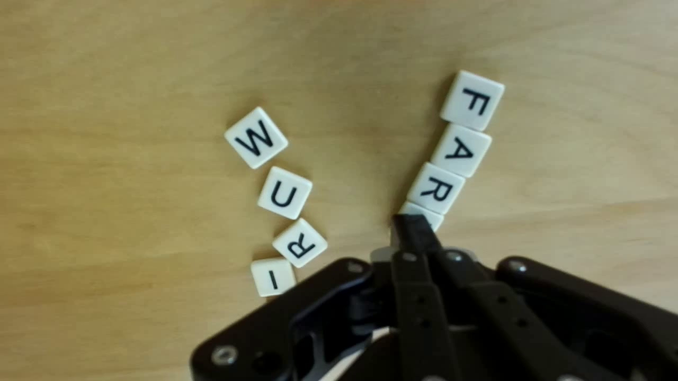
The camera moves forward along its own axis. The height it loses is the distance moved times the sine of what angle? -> roughly 66°
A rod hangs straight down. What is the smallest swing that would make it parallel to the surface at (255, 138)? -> roughly 90°
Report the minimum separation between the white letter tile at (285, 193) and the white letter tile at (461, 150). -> roughly 5.1 cm
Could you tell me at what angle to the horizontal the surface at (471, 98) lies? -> roughly 4°
